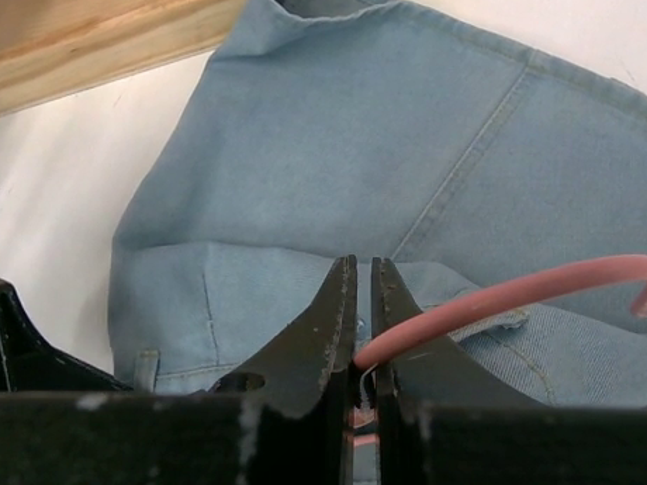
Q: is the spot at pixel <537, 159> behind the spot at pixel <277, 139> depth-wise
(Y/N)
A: N.
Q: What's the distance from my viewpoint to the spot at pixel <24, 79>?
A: About 52.7 cm.
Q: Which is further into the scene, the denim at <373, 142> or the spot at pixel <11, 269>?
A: The spot at pixel <11, 269>.
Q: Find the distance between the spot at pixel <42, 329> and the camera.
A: About 44.4 cm.
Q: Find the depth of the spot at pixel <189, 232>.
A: About 41.9 cm.
